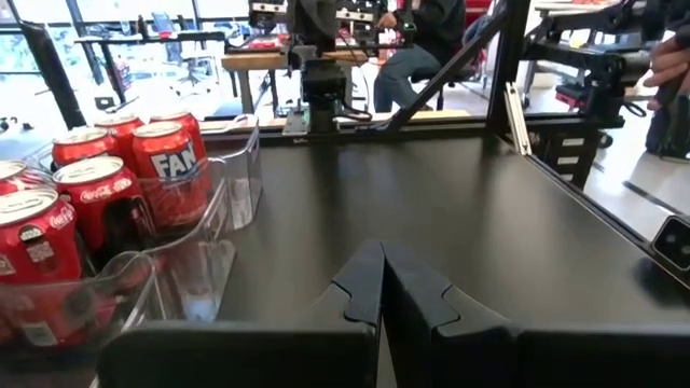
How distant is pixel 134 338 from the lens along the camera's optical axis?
0.035 m

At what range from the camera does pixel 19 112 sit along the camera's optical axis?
364.6 centimetres

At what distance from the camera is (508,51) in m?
0.671

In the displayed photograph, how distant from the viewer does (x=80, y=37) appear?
3.379m

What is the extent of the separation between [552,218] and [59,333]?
530mm

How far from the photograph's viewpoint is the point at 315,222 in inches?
17.59

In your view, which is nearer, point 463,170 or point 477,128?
point 463,170

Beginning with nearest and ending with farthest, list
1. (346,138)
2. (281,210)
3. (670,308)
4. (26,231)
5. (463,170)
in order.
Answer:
(26,231)
(670,308)
(281,210)
(463,170)
(346,138)

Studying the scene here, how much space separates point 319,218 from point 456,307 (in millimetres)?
396

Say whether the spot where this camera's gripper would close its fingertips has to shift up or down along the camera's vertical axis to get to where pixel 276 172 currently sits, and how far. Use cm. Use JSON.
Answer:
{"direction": "up", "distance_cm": 5.9}

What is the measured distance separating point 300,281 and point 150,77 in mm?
3999

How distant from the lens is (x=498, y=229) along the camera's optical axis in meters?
0.420

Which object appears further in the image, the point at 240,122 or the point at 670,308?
the point at 240,122

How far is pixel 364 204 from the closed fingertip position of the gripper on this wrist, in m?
0.373

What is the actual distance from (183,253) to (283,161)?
32.4 cm

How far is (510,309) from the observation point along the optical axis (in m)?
0.315

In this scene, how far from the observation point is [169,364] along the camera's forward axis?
0.036 meters

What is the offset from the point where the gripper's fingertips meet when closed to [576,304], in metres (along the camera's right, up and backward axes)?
(0.200, -0.080, -0.209)

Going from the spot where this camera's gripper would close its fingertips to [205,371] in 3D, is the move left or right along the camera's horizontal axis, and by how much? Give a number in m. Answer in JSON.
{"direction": "left", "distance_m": 0.025}

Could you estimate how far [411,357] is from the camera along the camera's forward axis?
0.073 m

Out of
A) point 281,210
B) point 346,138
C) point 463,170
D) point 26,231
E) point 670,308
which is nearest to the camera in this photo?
point 26,231

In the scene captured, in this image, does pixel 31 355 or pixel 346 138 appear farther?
pixel 346 138

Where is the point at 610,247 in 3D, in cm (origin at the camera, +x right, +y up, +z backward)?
(29.3, -5.6, -38.6)

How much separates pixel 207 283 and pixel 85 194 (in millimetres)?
141

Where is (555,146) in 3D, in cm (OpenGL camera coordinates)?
(46.9, 11.6, -78.2)

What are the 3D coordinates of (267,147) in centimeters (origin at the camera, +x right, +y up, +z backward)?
(-15.5, 9.7, -67.5)

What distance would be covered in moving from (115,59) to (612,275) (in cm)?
427.0
